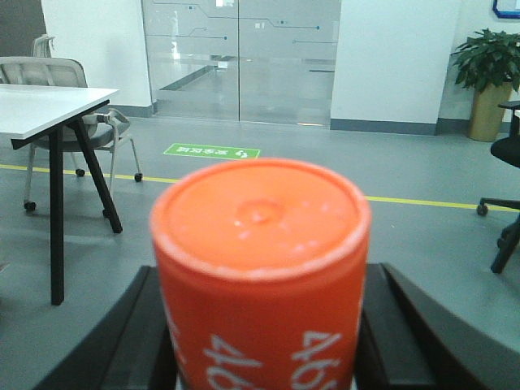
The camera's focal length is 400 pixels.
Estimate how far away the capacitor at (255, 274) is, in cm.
7.7
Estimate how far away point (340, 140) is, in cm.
365.6
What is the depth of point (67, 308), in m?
1.609
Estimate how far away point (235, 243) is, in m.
0.074
